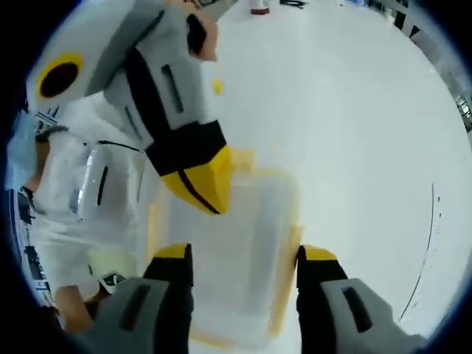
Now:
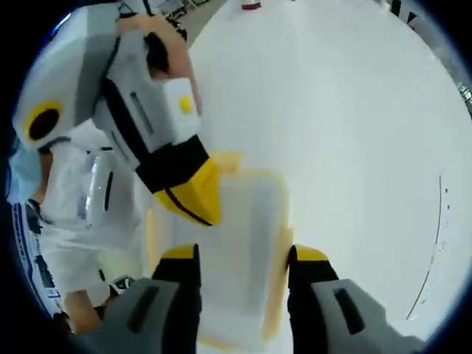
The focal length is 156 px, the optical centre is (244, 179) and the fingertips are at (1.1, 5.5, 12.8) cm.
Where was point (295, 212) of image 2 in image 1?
[304, 211]
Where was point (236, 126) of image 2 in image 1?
[247, 124]
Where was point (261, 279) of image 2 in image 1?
[266, 278]
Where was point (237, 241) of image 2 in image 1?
[243, 238]
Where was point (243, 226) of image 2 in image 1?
[249, 223]
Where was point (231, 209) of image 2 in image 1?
[239, 206]
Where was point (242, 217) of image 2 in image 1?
[249, 215]
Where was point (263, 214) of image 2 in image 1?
[272, 212]
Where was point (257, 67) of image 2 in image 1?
[267, 69]
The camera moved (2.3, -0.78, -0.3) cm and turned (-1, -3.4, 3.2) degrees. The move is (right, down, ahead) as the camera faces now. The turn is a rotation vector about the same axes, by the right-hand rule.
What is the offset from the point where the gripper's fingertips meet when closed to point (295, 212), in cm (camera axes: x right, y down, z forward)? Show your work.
In image 1: (304, 211)
Lens distortion: too large to triangulate
Estimated depth ≈ 17.0 cm
Right of the camera ≈ 5.9 cm
Down from the camera ≈ 3.8 cm
Offset = (right, down, depth) − fingertips = (5.9, 3.8, 17.0) − (1.1, 5.5, 12.8) = (4.8, -1.7, 4.2) cm
Between the fingers? no
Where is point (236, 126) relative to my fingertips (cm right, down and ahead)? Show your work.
In image 1: (247, 124)
Lens distortion: small
With the camera's turn undone = (247, 124) rotated by (1, 3.4, -3.2) degrees = (253, 120)
Disparity in x = 253 − 236 = 17 px
Pixels from centre = 253 − 244 = 9 px
Depth = (focal length × move right − pixels from centre × move ahead) / disparity = (156 × 2.3 − 9 × (-0.3)) / 17 = (358.8 − (-2.7)) / 17 = 361.5 / 17 = 21.3 cm
Right of the camera ≈ -1.1 cm
Down from the camera ≈ -7.6 cm
Offset = (right, down, depth) − fingertips = (-1.1, -7.6, 21.3) − (1.1, 5.5, 12.8) = (-2.2, -13.1, 8.5) cm
Between the fingers? no
